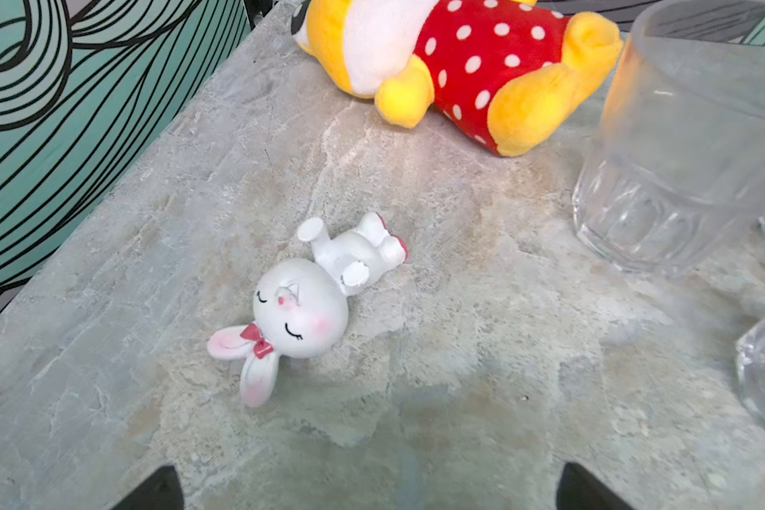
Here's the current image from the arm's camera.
(1) Would the gripper still be short of the small rabbit figurine after advancing 1 in in the direction it points? Format: JSON
Solution: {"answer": true}
(2) Figure out whether the small rabbit figurine lies left or right of the hand. Format: JSON
Solution: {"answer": "left"}
